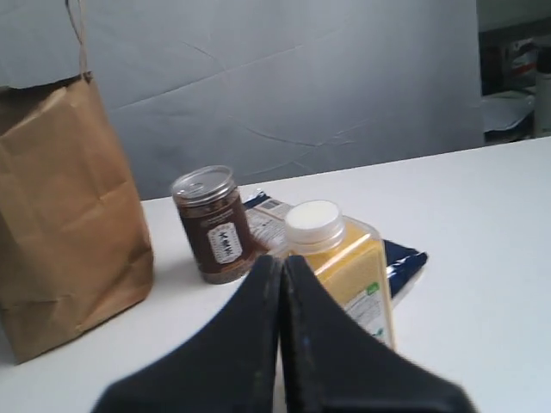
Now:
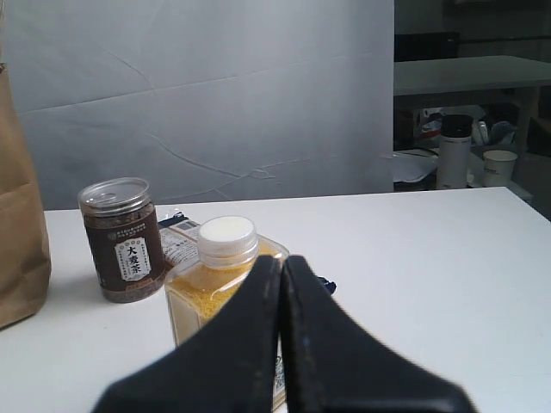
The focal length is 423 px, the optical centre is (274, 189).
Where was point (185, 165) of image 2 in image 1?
[262, 142]
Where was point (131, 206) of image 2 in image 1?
[218, 193]
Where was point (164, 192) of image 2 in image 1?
[245, 169]
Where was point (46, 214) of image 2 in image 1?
[143, 204]
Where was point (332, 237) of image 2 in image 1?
[421, 203]
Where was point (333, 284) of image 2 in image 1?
[424, 255]
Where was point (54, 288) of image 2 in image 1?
[159, 272]
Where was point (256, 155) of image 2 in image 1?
[332, 123]
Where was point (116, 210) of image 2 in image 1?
[205, 199]
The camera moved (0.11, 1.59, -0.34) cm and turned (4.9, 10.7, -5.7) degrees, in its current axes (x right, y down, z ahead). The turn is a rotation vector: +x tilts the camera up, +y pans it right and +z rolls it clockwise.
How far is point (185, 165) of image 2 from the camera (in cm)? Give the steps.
Same point in image 1: (262, 142)
Lens distortion: small
With the camera's turn undone = (262, 142) rotated by (-4.9, -10.7, 5.7) degrees = (185, 173)
Disparity in y = 173 - 165 = 8 px, too small to triangulate
Estimated depth ≈ 86.8 cm
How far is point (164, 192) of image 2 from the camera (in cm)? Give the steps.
Same point in image 1: (245, 169)
Lens distortion: small
With the camera's turn undone = (245, 169) rotated by (-4.9, -10.7, 5.7) degrees = (164, 198)
Disparity in y = 198 - 192 = 6 px, too small to triangulate
Estimated depth ≈ 88.7 cm
